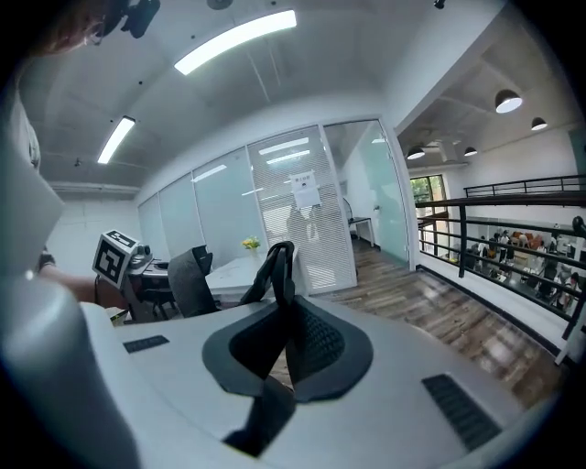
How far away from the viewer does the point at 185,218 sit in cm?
214.0

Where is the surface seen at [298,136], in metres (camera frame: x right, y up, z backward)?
(0.058, 1.344, -1.746)

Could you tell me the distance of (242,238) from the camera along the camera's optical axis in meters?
2.008

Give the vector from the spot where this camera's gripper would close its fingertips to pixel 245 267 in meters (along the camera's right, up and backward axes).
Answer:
(-0.483, -0.318, -1.240)

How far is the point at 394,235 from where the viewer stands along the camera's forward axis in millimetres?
2061

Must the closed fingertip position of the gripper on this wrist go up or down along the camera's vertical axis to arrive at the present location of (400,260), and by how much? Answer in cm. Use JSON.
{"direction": "down", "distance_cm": 43.4}

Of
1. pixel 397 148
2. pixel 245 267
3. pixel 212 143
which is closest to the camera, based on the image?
pixel 245 267

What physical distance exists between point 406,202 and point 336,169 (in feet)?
3.623

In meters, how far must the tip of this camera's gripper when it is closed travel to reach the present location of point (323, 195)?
1.803

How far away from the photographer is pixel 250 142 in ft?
5.976

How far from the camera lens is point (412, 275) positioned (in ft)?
5.248

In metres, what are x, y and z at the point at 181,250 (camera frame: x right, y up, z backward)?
(-2.167, -0.366, -2.241)

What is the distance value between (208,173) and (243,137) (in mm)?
810

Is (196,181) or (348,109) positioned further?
(196,181)

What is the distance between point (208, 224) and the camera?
207.4 cm

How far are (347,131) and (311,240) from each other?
5.645 feet

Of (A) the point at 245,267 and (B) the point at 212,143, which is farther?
(B) the point at 212,143

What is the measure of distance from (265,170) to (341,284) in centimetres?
196.5

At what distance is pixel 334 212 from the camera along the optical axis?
5.870 feet

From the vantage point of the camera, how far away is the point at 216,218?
2040mm

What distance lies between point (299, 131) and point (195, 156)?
6.086 feet

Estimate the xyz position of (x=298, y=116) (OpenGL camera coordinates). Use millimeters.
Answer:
(74, 1693, -1701)

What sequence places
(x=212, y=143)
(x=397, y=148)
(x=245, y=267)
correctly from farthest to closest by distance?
(x=212, y=143), (x=397, y=148), (x=245, y=267)

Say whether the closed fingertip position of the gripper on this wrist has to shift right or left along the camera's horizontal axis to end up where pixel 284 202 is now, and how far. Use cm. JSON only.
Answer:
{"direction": "left", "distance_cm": 12.4}

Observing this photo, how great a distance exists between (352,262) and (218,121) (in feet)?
10.295

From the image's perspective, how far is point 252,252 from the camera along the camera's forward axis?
3.552 ft

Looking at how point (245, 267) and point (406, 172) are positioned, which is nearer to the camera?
point (245, 267)
